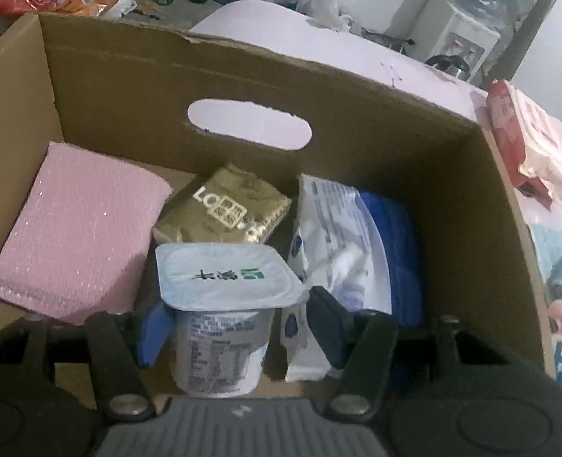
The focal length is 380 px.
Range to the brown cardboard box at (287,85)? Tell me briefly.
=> The brown cardboard box at (287,85) has a depth from the camera of 0.21 m.
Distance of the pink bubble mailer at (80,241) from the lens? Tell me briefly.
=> The depth of the pink bubble mailer at (80,241) is 0.20 m.
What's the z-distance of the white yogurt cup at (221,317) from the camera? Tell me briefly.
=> Looking through the camera, the white yogurt cup at (221,317) is about 0.13 m away.
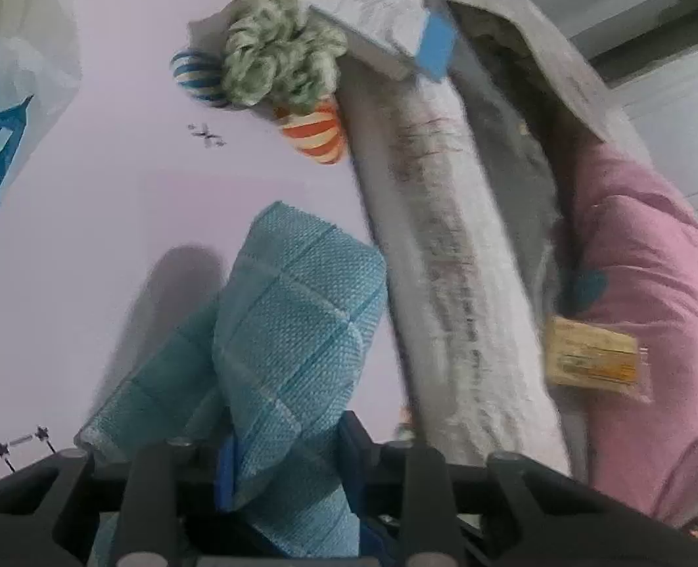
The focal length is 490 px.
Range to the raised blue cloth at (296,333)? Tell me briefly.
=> The raised blue cloth at (296,333) has a depth from the camera of 0.13 m.
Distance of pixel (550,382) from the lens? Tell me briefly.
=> The depth of pixel (550,382) is 0.37 m.
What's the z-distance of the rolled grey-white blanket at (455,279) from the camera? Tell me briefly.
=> Looking through the camera, the rolled grey-white blanket at (455,279) is about 0.31 m away.
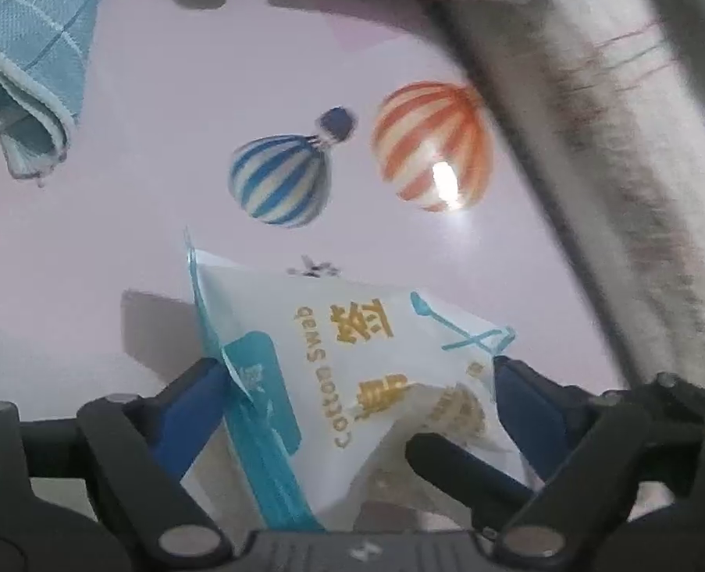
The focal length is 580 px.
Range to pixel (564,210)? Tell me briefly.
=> Pixel (564,210) has a depth from the camera of 0.28 m.
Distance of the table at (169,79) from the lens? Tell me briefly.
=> The depth of the table at (169,79) is 0.23 m.
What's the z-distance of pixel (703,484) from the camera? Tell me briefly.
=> Looking through the camera, pixel (703,484) is about 0.07 m away.
